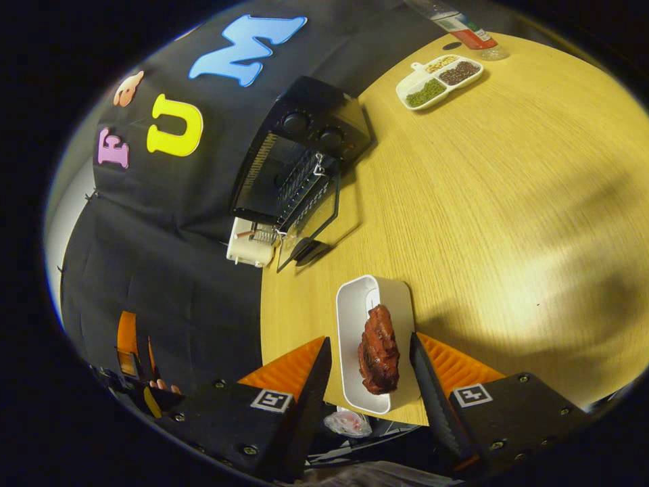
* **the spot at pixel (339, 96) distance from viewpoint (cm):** 36
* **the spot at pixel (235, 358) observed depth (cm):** 102
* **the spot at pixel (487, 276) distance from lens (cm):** 14
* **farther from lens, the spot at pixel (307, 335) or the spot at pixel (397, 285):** spot at pixel (307, 335)
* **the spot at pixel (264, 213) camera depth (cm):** 55
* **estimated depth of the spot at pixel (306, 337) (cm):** 40
